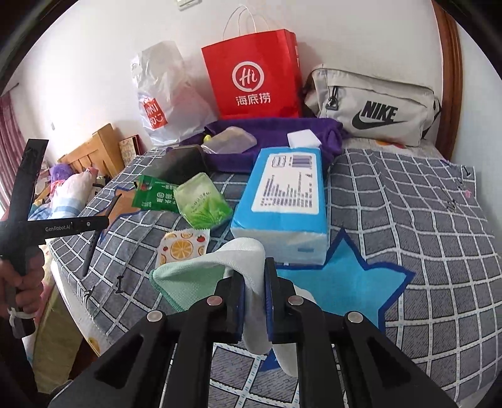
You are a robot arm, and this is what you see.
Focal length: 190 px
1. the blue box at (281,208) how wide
8.6 cm
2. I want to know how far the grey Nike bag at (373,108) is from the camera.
33.1 cm
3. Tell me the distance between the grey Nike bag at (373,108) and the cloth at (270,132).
26.3 cm
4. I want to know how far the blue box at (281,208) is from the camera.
18.0 cm
